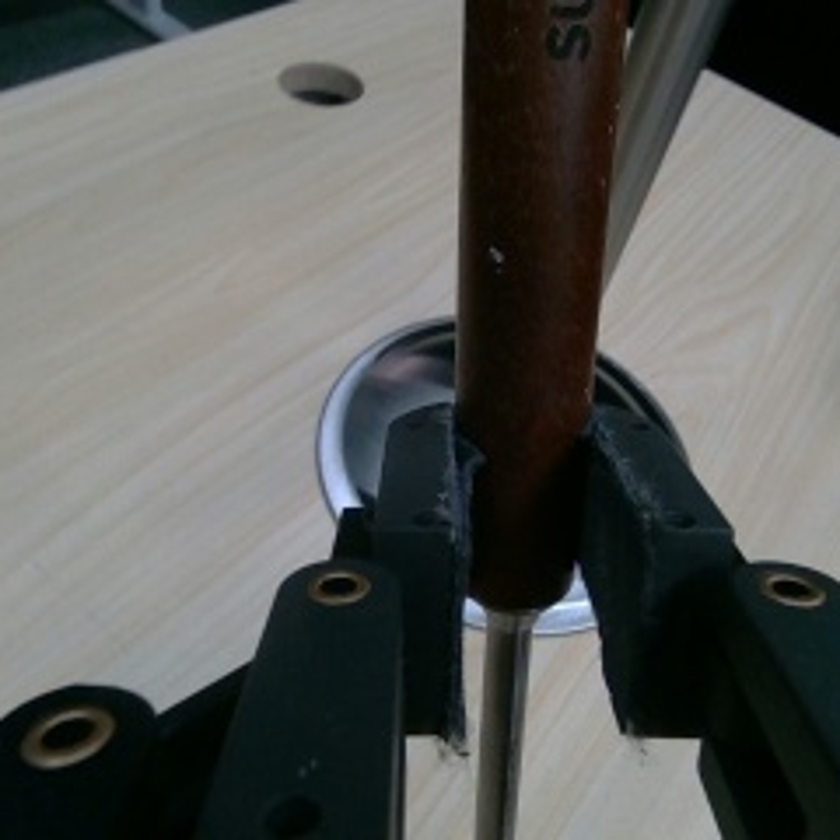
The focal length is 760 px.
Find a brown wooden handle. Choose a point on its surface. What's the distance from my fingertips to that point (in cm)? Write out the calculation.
Where the fingertips would meet: pixel (516, 470), depth: about 11.4 cm
Brown wooden handle: pixel (540, 47), depth: about 7.9 cm
Forward = object depth - fingertip depth = 7.9 - 11.4 = -3.5 cm
Right of the fingertips: about 0.0 cm
Down from the fingertips: about -4.6 cm
Straight-line distance = sqrt(forward^2 + right^2 + down^2) = sqrt((-3.5)^2 + 0.0^2 + (-4.6)^2) = 5.8 cm
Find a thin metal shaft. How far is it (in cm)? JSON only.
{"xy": [509, 624], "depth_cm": 10.5}
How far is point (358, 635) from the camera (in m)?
0.06
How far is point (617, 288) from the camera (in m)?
0.38
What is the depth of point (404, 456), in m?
0.09
